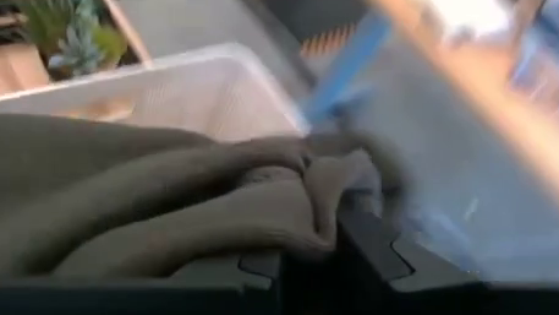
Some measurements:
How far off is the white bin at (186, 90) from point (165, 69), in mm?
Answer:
The Euclidean distance from point (165, 69) to the white bin at (186, 90) measures 40 mm.
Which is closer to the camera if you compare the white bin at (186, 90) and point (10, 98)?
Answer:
Between the white bin at (186, 90) and point (10, 98), the lens is nearest to point (10, 98).
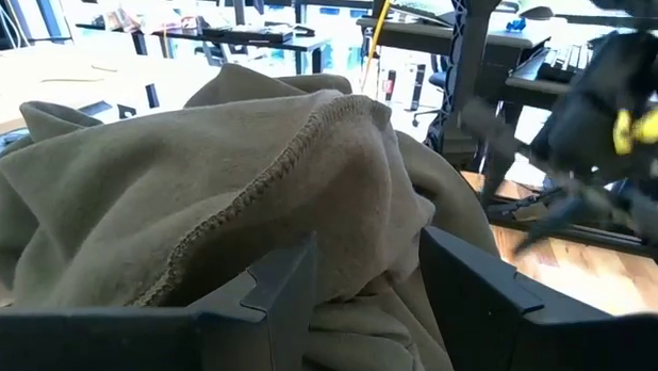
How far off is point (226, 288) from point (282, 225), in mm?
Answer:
The Euclidean distance from point (282, 225) to point (226, 288) measures 51 mm.
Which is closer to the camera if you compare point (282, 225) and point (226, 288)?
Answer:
Between point (282, 225) and point (226, 288), the lens is nearest to point (226, 288).
